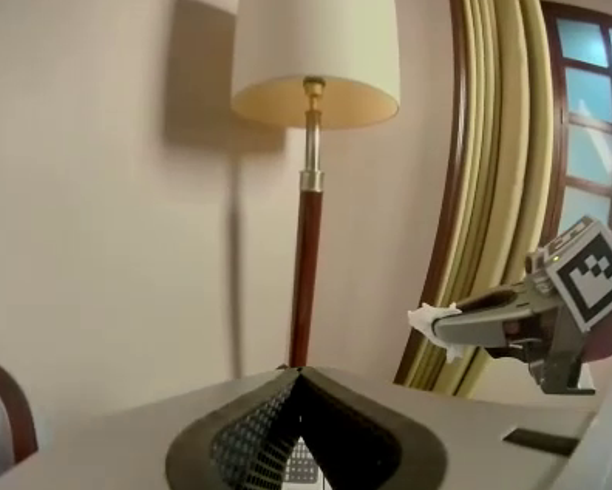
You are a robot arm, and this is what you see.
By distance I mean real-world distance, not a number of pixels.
- Euclidean the spot at pixel (135, 401)–the spot at pixel (430, 90): 1.397 metres.
- 3D distance between the spot at pixel (180, 302) and the spot at pixel (173, 146): 0.447 metres.
- the spot at pixel (473, 176) farther than the spot at pixel (135, 401) by: 0.136 metres.
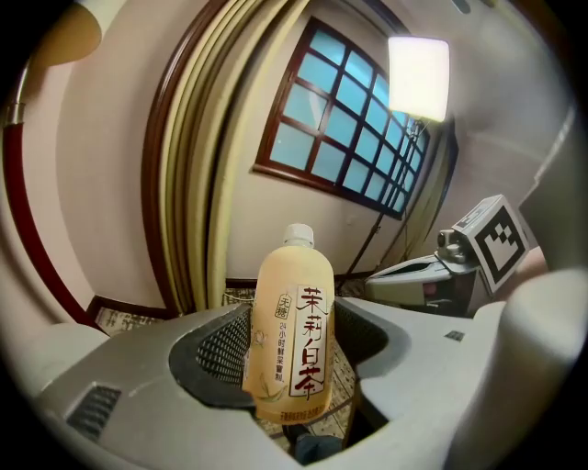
- Euclidean the spot at pixel (344, 286)–the spot at pixel (355, 229): 0.722 metres.
- 3D distance between the spot at pixel (178, 245) and the spot at pixel (266, 292): 0.679 metres.
- the spot at pixel (355, 229) farther than the spot at pixel (266, 292) by: 1.151 metres.
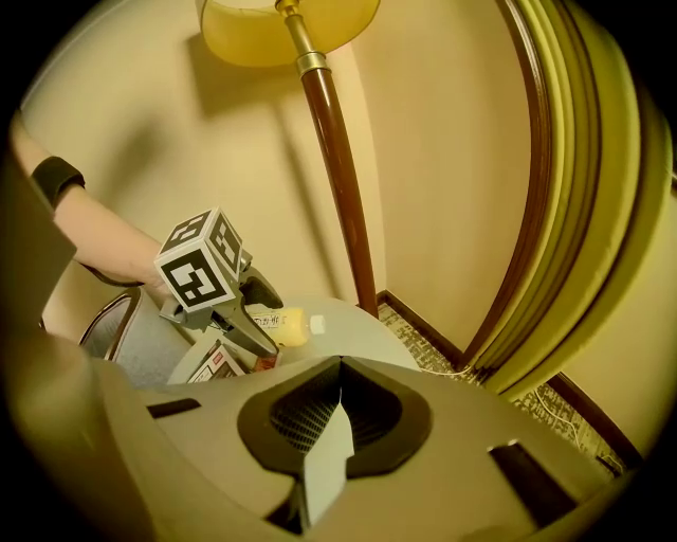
- Euclidean the spot at pixel (280, 148)–the spot at pixel (279, 133): 0.054 metres.
- 3D distance between the spot at pixel (252, 242) and the spot at pixel (383, 302): 0.844 metres.
